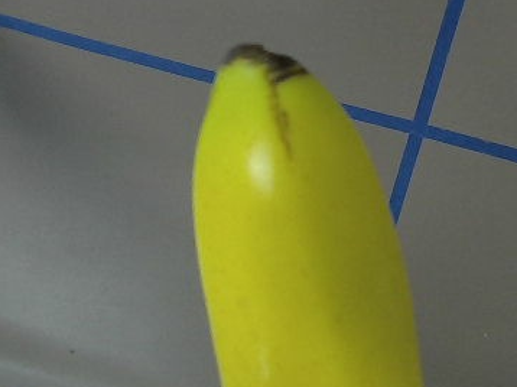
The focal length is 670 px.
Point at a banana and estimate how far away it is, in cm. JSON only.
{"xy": [308, 296], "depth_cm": 12.7}
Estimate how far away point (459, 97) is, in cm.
45.2
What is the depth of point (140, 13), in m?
0.486
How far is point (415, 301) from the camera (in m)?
0.518
